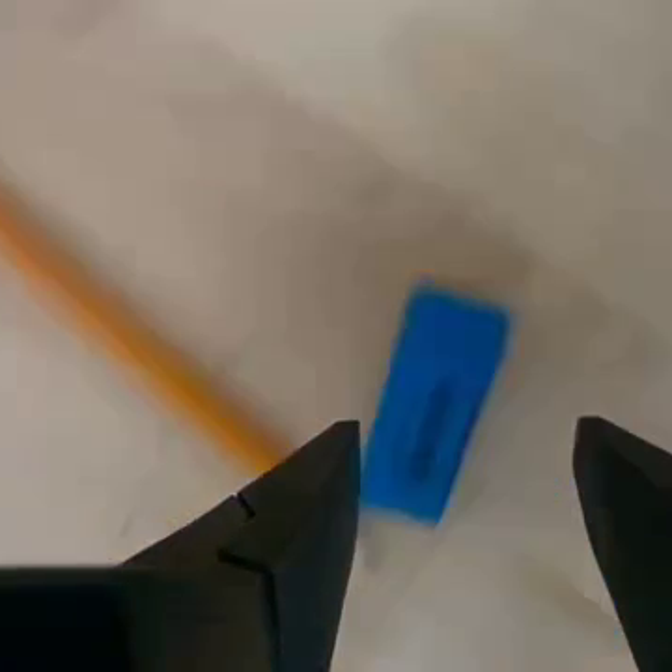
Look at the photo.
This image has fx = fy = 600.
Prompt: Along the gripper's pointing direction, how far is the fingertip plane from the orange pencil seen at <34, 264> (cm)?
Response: 3.5 centimeters

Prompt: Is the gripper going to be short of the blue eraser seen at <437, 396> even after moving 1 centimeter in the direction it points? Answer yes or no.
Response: Yes

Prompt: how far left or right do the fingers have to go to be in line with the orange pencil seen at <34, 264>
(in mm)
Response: Left 94 millimeters

